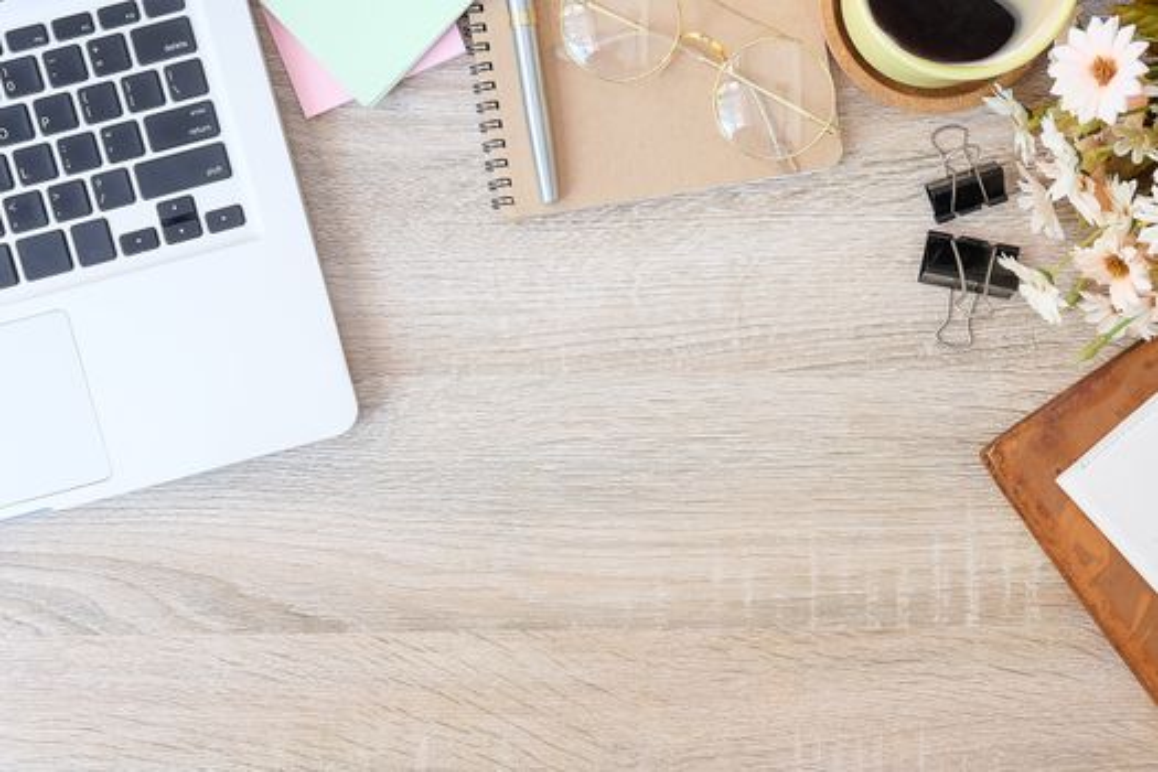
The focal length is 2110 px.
Depth reading at the white daisy flower at (x=1099, y=69)?
~81.3 cm.
Tell me the distance between the camera and the black keyboard key at (x=184, y=170).
~87.7 cm.
What is the distance between the camera and the spot at (x=759, y=256)?
~92.1 cm.
Tell me the distance from the viewpoint to the black binder clip at (x=967, y=279).
~91.4 cm.
Looking at this photo, what's the depth of the pink sticky note?
~90.8 cm.
I want to know how far the spot at (x=556, y=38) is from the camera.
~90.6 cm.
Calculate the distance from the black binder clip at (x=967, y=279) to the white daisy flower at (x=1099, y=69).
~13.0 cm.
Let me know the depth of the spot at (x=508, y=168).
~90.9 cm.
